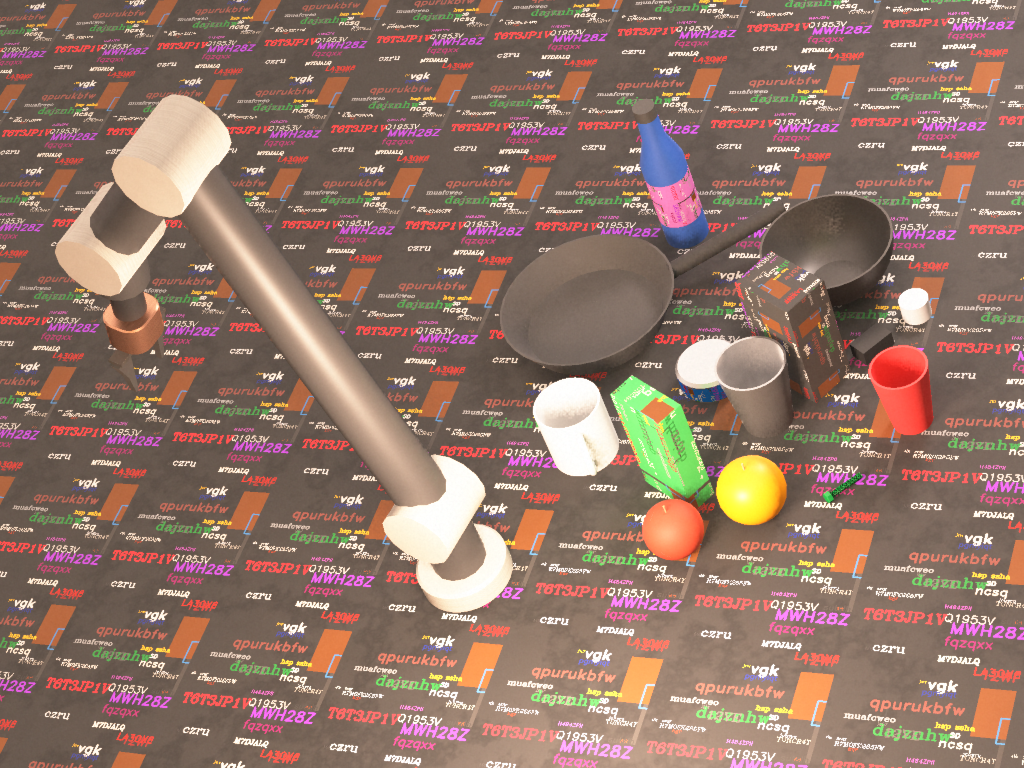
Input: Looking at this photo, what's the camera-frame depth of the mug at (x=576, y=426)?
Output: That's 2.94 metres.
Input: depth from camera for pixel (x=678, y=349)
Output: Pixel (x=678, y=349) sits about 3.11 metres away.
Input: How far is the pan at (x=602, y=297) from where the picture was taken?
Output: Roughly 3.21 metres.
